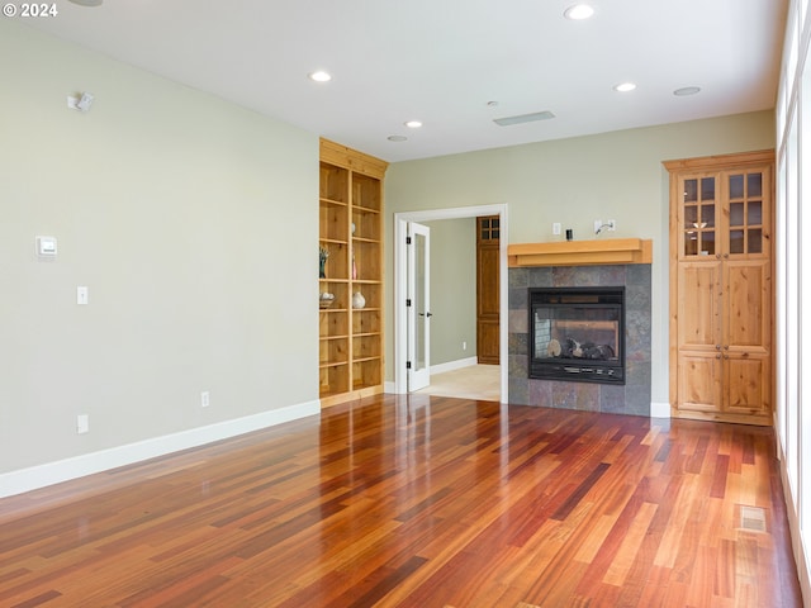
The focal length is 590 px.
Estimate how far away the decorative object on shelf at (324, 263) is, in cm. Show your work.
Opposite edges: (323, 245), (323, 278)
Real span ≈ 36.2 cm
Span in pixels = 278 − 245 = 33 px
Distance = focal length × real span ÷ span in pixels = 590 × 36.2 ÷ 33 = 647.2 cm
